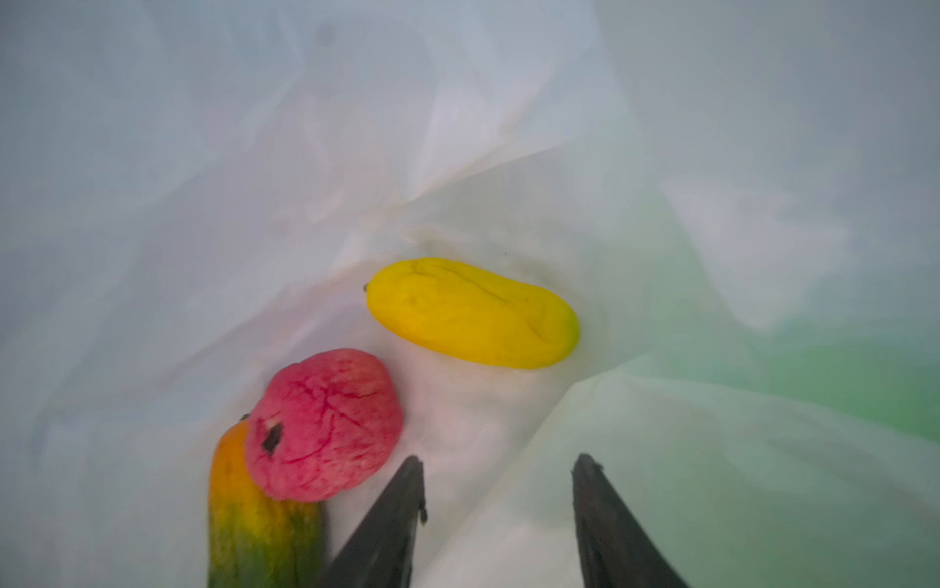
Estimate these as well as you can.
Where does the yellow fruit located at (x=468, y=313) sit, left or right, with respect to the gripper?
Answer: left
Suppose you drive the end effector forward by 6 cm. Would you still come up short of the yellow fruit located at (x=468, y=313)? Reply YES or NO.
Answer: YES
Teleop check: in the wrist view, should I jog up or down to line up with the yellow fruit located at (x=468, y=313), and how far? Use centimeters. Just the number. Count up as positive.
Answer: 0.2
